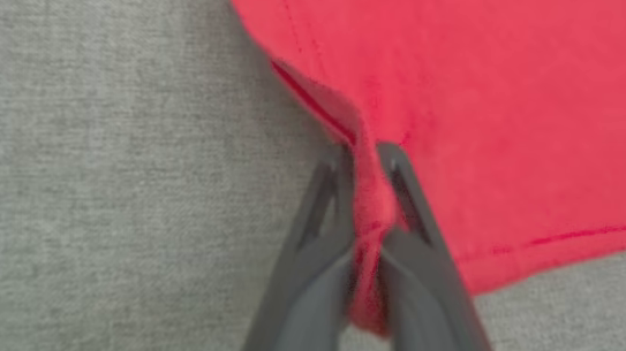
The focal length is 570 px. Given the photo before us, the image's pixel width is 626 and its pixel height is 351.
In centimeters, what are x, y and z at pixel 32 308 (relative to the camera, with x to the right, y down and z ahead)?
(-5.8, 2.8, 12.8)

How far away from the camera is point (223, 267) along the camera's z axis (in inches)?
5.42

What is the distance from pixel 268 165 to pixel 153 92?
3.4 cm

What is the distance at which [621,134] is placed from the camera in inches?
6.94

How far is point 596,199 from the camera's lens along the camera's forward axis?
0.167 m

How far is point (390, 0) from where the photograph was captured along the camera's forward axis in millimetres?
171

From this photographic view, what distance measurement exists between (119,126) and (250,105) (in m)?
0.032

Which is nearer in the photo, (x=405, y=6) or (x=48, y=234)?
(x=48, y=234)

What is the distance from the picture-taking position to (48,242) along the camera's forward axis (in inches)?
5.18

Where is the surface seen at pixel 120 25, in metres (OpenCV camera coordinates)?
(-0.049, -0.039, 0.149)

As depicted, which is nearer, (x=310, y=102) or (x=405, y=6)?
(x=310, y=102)

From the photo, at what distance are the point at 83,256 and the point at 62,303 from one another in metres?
0.010

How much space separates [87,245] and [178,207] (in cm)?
2.1

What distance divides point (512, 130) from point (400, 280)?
10.9 centimetres

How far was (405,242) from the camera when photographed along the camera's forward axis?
0.080m

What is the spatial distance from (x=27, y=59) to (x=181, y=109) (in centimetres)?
3.8

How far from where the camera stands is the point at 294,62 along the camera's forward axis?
150mm

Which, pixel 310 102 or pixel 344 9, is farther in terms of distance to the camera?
pixel 344 9

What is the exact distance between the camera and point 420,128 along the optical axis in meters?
0.160

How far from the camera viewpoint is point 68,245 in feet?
0.434

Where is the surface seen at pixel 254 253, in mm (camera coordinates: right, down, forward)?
(-13, 19, 140)
